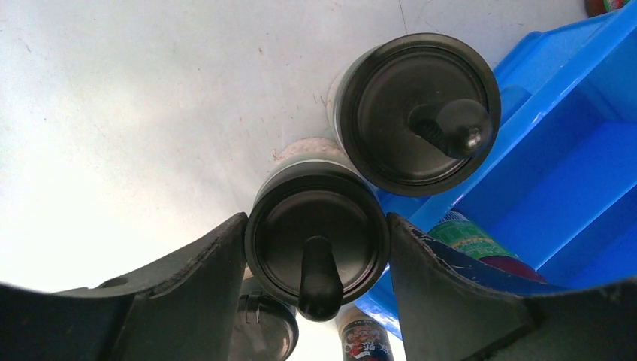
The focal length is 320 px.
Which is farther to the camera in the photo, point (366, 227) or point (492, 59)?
point (492, 59)

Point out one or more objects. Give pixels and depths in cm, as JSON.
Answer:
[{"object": "short black-lidded spice jar", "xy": [315, 255], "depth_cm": 11.7}]

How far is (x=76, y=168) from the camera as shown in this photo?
0.234 meters

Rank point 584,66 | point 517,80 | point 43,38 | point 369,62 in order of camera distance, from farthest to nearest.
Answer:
1. point 43,38
2. point 517,80
3. point 584,66
4. point 369,62

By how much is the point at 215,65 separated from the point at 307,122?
0.073 meters

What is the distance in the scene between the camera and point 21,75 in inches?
8.52

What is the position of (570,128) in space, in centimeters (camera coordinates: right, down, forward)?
(17.7, -3.8, 22.6)

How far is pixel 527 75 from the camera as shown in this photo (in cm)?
16.9

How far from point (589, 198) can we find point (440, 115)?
6.74 inches

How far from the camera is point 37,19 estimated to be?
0.682 feet

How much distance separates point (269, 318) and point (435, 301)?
0.089 metres

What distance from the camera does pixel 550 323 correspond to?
0.046 meters

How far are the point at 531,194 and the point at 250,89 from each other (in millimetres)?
217

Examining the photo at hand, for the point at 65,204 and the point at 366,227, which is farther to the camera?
the point at 65,204

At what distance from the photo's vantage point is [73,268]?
0.837 feet

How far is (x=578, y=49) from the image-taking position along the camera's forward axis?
142 mm

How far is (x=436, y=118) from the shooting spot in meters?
0.087

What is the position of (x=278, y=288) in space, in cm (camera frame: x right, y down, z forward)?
(-1.8, 4.6, 13.9)
